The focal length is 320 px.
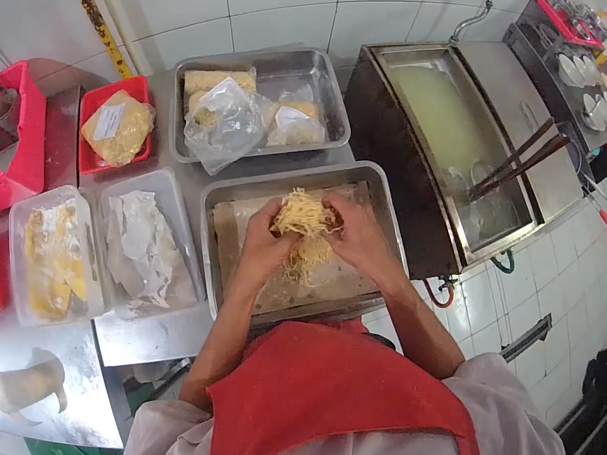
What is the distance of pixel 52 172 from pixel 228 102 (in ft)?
1.51

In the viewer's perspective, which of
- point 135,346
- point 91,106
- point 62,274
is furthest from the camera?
point 91,106

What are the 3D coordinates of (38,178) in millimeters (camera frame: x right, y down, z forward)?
(-598, -100, 528)

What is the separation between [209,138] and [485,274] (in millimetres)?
1507

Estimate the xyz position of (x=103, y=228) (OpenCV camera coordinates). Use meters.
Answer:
(-0.354, 0.009, 0.484)

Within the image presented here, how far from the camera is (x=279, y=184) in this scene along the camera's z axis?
0.60 meters

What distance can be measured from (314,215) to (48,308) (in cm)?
50.1

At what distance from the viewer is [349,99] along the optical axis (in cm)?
94.3

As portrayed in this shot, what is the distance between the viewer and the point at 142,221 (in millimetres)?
469

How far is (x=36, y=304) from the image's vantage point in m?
0.41

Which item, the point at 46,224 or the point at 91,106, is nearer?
the point at 46,224

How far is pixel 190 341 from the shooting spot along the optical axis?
1.741ft

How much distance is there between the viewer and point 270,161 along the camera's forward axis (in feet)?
2.01

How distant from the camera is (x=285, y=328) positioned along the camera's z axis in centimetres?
42.8

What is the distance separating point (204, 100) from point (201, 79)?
6.9 centimetres

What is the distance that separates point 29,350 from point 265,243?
586mm

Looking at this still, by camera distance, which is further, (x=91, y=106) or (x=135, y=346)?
(x=91, y=106)

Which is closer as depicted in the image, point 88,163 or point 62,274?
point 62,274

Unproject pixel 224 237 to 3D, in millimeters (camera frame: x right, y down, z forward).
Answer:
(-144, 20, 567)

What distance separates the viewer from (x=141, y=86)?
59.3 centimetres

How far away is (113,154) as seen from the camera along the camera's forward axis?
531mm

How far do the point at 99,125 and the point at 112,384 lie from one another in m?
0.56

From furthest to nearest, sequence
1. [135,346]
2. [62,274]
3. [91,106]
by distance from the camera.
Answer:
[91,106] > [135,346] > [62,274]
